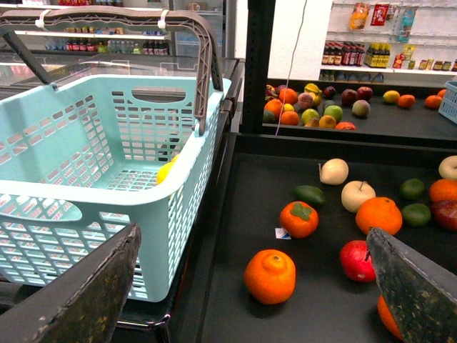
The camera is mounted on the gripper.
open gripper how much for the orange, in cm? Number only.
9.2
checking depth order, the teal basket or the orange nearer the camera?
orange
